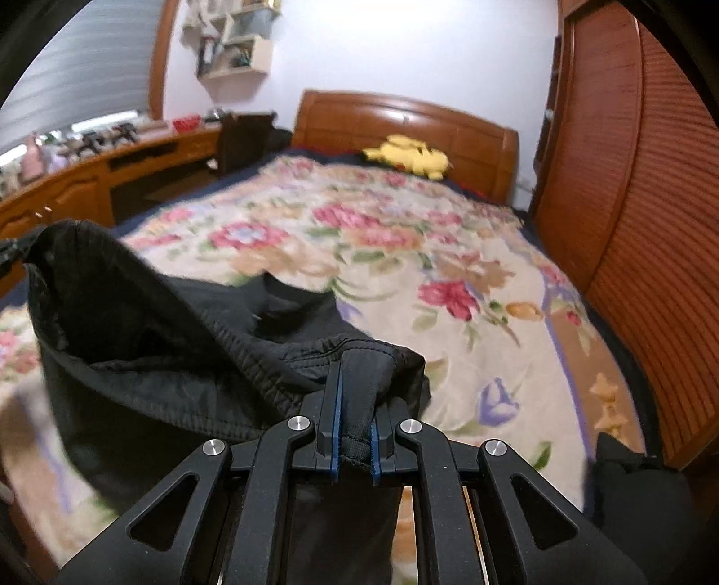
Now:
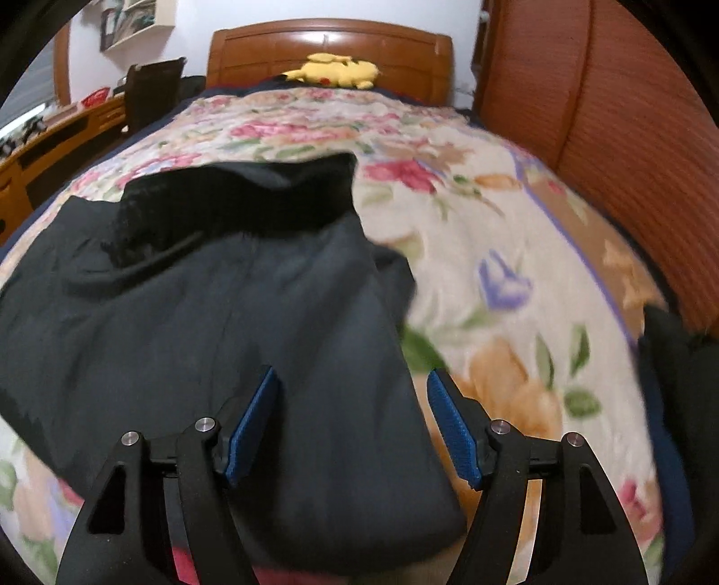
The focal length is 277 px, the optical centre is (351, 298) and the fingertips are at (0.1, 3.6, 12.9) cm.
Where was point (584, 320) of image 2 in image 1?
[552, 437]
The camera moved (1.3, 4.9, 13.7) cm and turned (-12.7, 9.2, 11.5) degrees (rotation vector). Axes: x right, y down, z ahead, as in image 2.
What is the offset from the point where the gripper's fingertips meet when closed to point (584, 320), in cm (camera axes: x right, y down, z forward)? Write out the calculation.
Same point in image 1: (552, 437)
Lens distortion: too large to triangulate
Depth ~ 22.0 cm
Right of the camera ~ 25.3 cm
Down from the camera ~ 2.4 cm
Offset = (right, down, depth) - fingertips = (25.3, 2.4, 22.0) - (0.1, 3.6, 12.9) = (25.2, -1.2, 9.1) cm
If I closed now, would that point be between the fingertips? no
